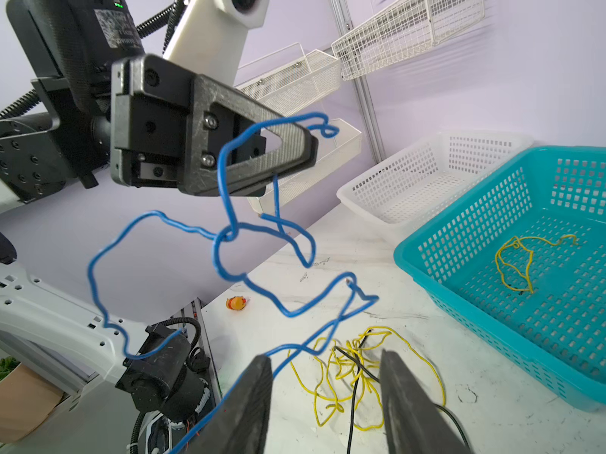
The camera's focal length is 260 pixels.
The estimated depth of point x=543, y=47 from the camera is 40.2 centimetres.
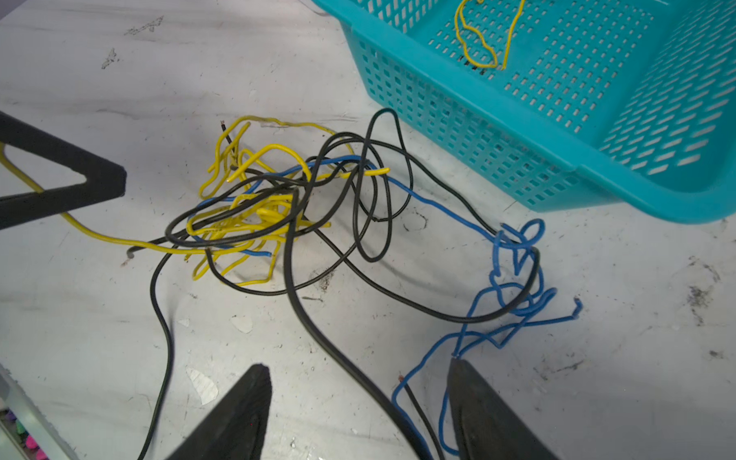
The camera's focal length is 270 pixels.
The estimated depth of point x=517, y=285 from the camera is 21.4 centimetres.
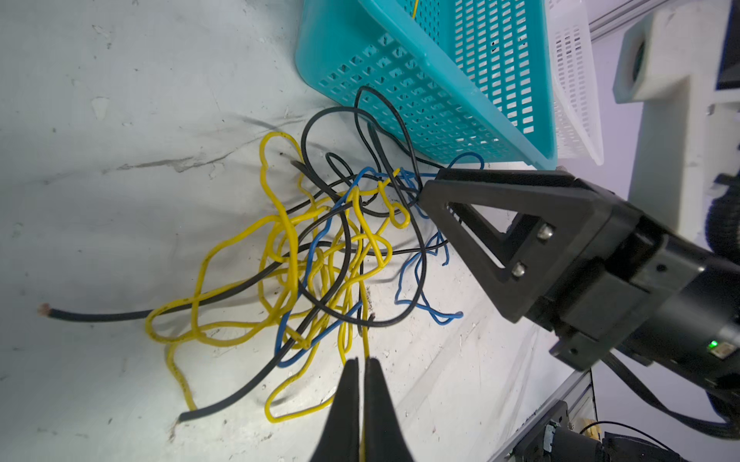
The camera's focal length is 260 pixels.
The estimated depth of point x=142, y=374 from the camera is 12.5 centimetres.
